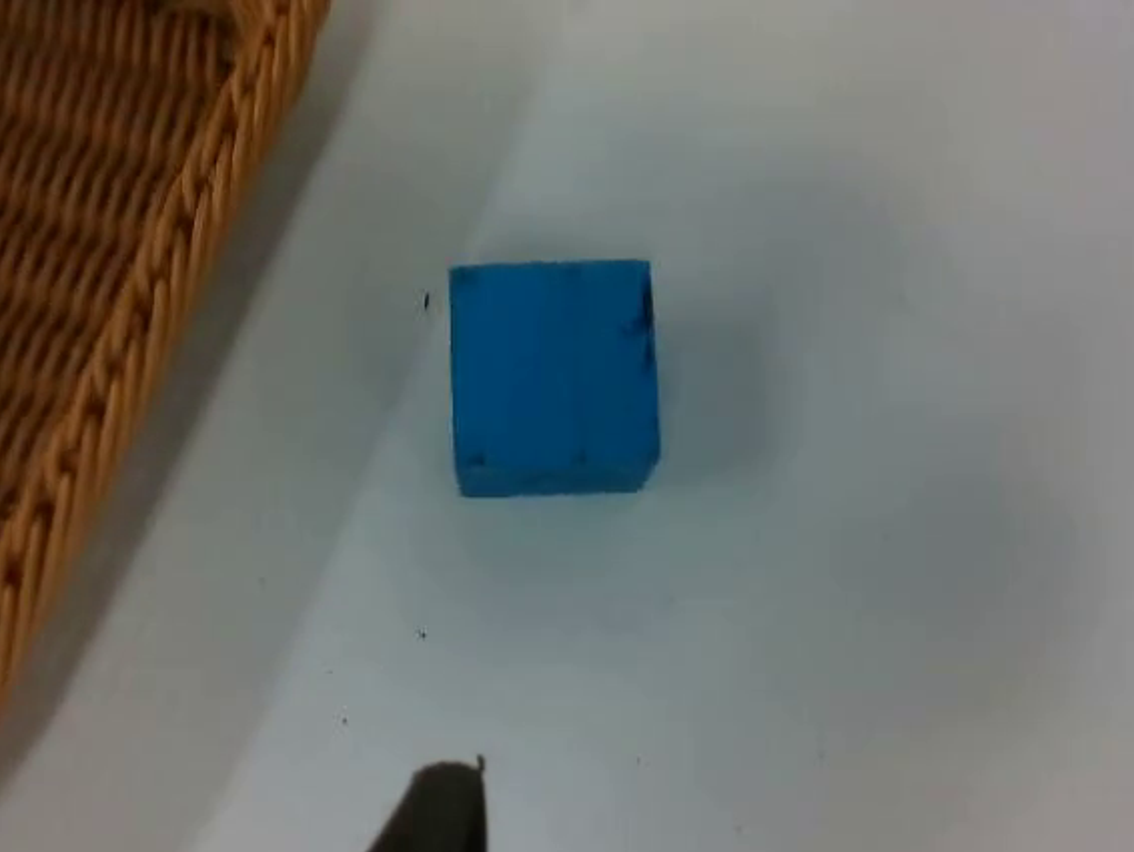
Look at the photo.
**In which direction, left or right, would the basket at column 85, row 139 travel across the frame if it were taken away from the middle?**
left

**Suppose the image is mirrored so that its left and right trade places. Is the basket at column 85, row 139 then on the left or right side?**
right

